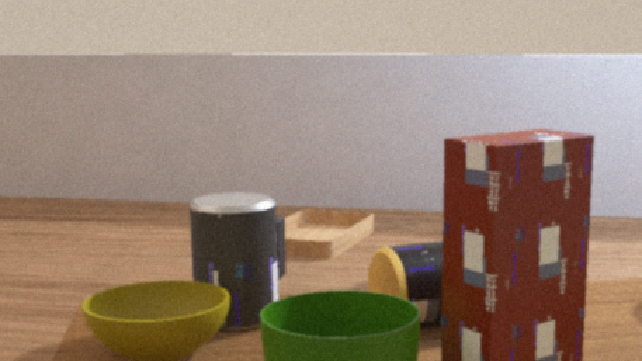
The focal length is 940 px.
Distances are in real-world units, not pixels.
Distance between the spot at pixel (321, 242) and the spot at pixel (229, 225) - 277 mm
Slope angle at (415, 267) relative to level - 47 deg
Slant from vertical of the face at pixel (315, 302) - 1 deg
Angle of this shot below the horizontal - 9 deg
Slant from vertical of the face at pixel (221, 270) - 0 deg
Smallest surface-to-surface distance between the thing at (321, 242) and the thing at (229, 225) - 195 mm
